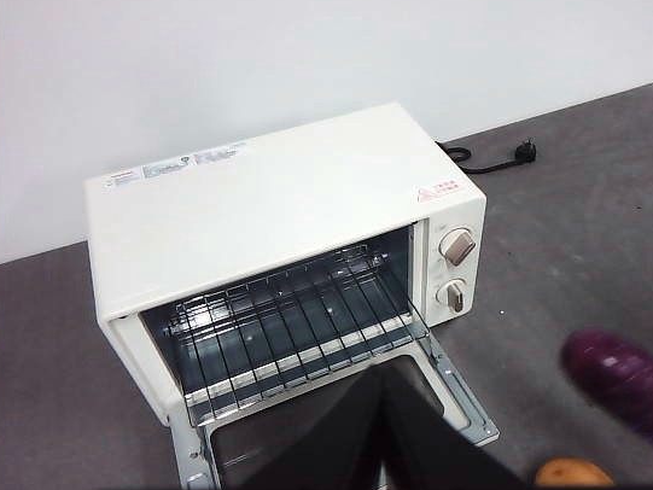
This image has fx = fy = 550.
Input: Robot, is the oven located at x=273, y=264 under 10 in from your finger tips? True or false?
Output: False
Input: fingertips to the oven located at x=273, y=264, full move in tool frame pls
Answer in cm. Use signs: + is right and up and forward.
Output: [-9.3, -8.8, 33.7]
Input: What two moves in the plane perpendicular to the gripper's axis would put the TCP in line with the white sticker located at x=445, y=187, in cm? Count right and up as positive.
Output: [6.2, -3.8]
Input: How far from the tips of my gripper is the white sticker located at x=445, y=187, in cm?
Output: 42.9
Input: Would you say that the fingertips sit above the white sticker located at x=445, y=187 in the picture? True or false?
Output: False
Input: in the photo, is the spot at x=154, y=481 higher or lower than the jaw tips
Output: Lower
